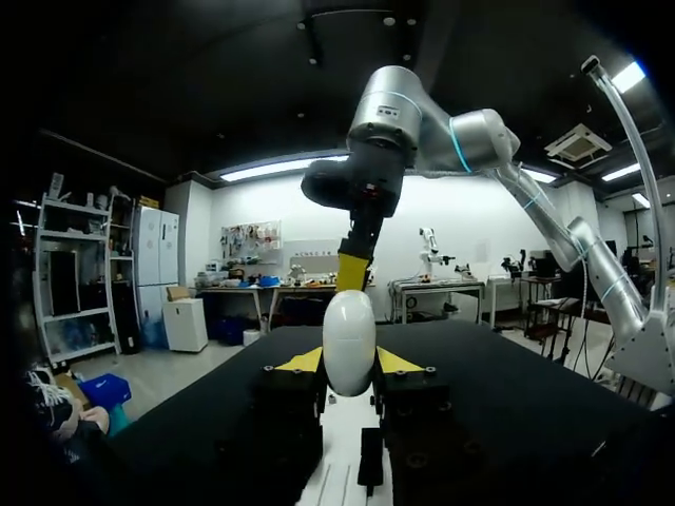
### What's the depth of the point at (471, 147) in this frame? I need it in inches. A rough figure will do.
10

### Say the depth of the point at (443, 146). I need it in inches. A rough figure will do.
11

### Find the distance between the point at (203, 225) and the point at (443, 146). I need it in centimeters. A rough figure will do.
403

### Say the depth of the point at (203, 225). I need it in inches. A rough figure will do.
125

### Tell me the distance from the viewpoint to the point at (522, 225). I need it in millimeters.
2960

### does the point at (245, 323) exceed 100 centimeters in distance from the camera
yep

